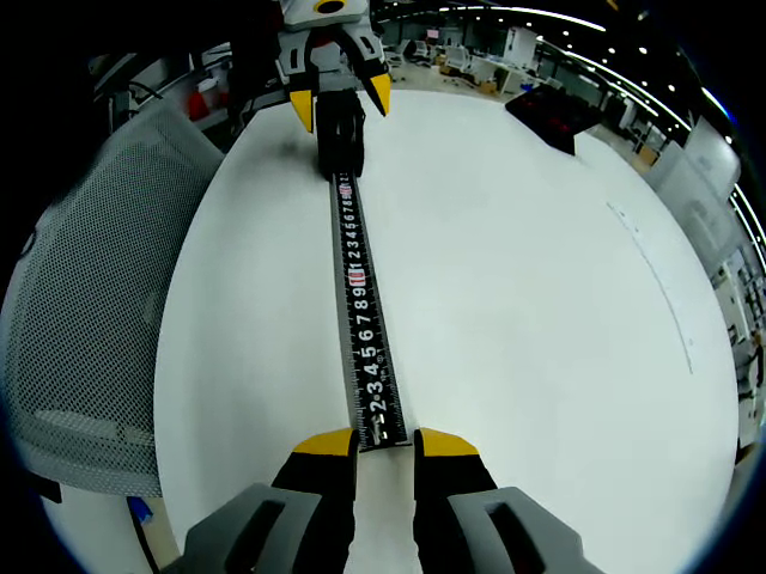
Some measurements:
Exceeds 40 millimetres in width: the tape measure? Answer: No.
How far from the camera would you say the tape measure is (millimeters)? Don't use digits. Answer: One hundred thirty-five millimetres.
